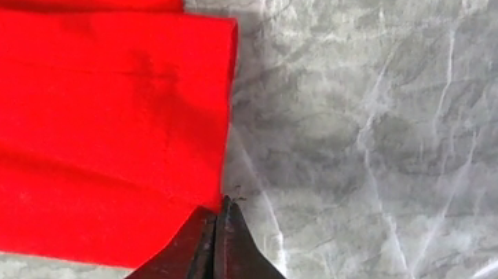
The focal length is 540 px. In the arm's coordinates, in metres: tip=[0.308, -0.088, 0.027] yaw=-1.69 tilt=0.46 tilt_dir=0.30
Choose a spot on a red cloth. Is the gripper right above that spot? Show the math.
Red cloth: pixel (4, 87)
Where the gripper would land: (232, 181)
Error right in the image ≈ -0.068 m
Error up in the image ≈ 0.028 m
Image right, in the arm's axes = (cos(yaw), sin(yaw)) = (cos(-1.69), sin(-1.69)) = (-0.119, -0.993)
Image up, in the arm's axes = (-sin(yaw), cos(yaw)) = (0.993, -0.119)
Move = error right × image right + error up × image up = -0.068 × (-0.119, -0.993) + 0.028 × (0.993, -0.119) = (0.036, 0.064) m
New position = tip + move = (0.308, -0.088) + (0.036, 0.064) = (0.344, -0.024) m
Distance to move = √(0.036² + 0.064²) = 0.073 m
Lined up (within 0.02 m)? 0.073 ≥ 0.02, so no
